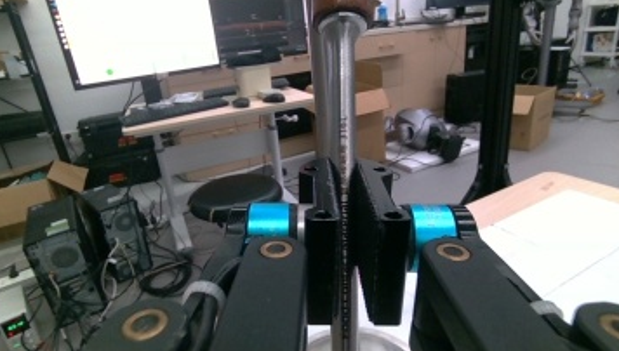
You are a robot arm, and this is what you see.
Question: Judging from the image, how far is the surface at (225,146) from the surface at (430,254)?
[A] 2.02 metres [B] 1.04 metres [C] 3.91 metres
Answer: [A] 2.02 metres

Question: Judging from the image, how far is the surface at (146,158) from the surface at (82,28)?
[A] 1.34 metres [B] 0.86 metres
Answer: [A] 1.34 metres

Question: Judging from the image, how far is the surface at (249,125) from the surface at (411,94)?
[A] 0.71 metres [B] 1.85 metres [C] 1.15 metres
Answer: [B] 1.85 metres

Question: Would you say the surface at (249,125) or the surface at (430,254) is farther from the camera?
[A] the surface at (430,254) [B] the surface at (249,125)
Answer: [B] the surface at (249,125)

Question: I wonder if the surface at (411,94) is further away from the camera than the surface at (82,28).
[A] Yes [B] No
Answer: [A] Yes

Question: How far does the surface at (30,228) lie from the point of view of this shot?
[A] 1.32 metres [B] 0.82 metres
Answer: [A] 1.32 metres

